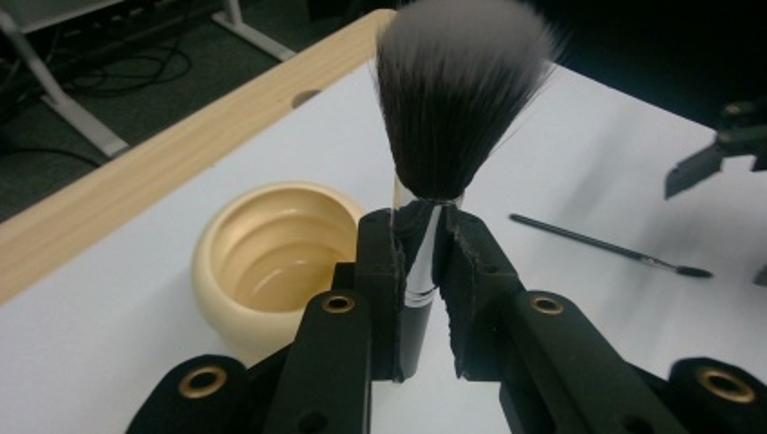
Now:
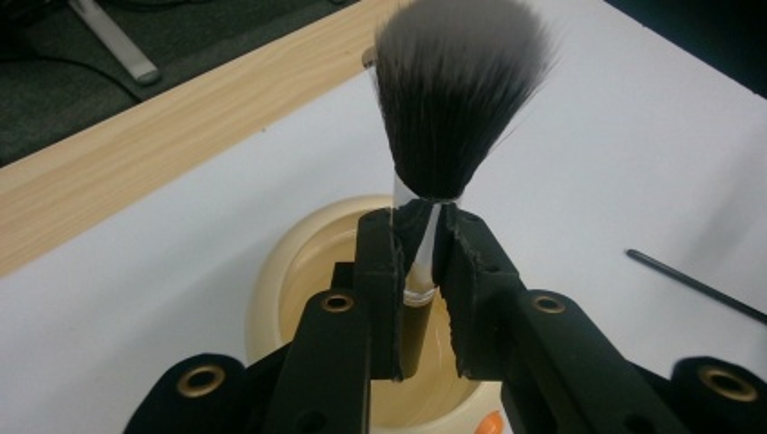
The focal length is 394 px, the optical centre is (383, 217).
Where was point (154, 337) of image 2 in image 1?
[133, 328]
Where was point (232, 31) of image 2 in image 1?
[196, 102]
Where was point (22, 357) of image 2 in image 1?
[27, 357]
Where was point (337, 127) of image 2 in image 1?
[272, 156]
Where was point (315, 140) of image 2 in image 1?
[255, 167]
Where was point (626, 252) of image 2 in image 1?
[510, 216]
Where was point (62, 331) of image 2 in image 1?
[58, 335]
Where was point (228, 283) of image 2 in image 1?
[191, 281]
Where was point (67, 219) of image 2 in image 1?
[56, 257]
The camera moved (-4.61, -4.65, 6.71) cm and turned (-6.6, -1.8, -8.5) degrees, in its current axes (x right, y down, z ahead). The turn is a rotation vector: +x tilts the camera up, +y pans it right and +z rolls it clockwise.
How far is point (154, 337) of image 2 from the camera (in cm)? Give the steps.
Match in image 1: (133, 328)
Lens distortion: small
With the camera's turn undone = (133, 328) rotated by (6.6, 1.8, 8.5) degrees = (145, 243)
Shift in y = 243 - 337 = -94 px
Pixels from centre = 243 - 217 = 26 px
Depth = (focal length × move down - pixels from centre × move ahead) / shift = (394 × (-4.65) - 26 × 6.71) / (-94) = (-1832.1 - 174.46) / (-94) = -2006.56 / (-94) = 21.3 cm
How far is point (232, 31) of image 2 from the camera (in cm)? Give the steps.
Match in image 1: (196, 102)
Lens distortion: small
With the camera's turn undone = (196, 102) rotated by (6.6, 1.8, 8.5) degrees = (226, 26)
Shift in x = 226 - 232 = -6 px, too small to triangulate
Depth by eye ≈ 131.7 cm
